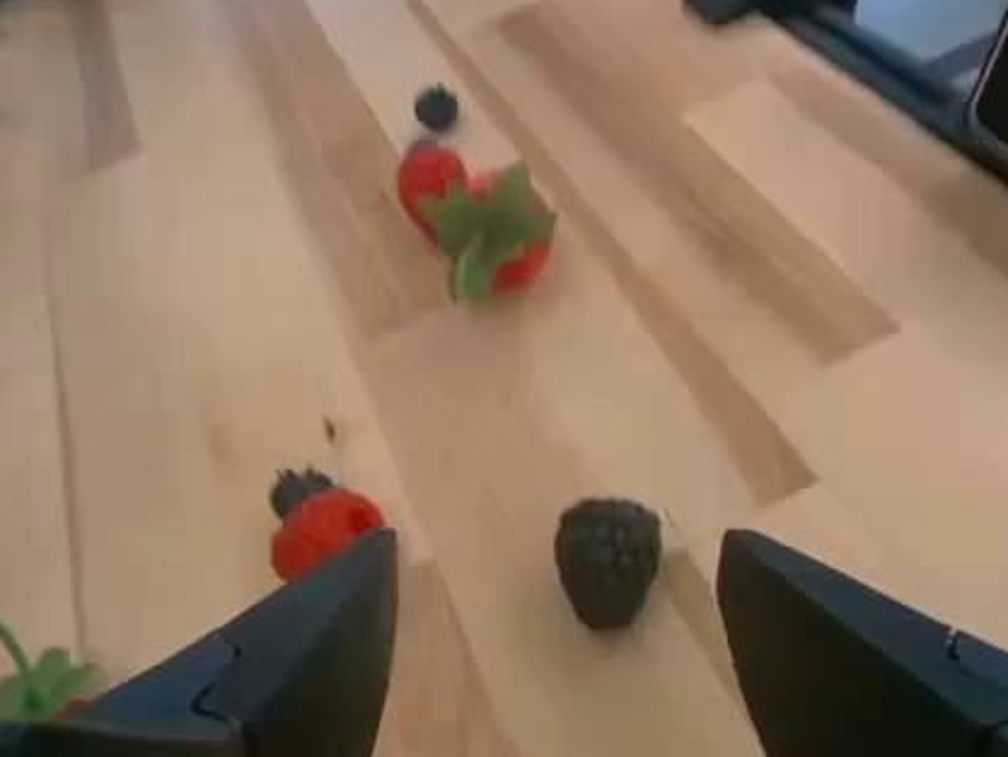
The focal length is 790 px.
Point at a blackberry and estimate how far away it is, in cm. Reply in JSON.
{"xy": [610, 528], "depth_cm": 16.2}
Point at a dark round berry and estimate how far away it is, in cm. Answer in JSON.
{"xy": [433, 102], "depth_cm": 27.6}
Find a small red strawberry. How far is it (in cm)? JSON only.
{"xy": [433, 158], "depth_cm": 24.3}
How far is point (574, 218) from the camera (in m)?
0.243
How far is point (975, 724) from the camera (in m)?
0.059
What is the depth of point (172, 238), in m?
0.277
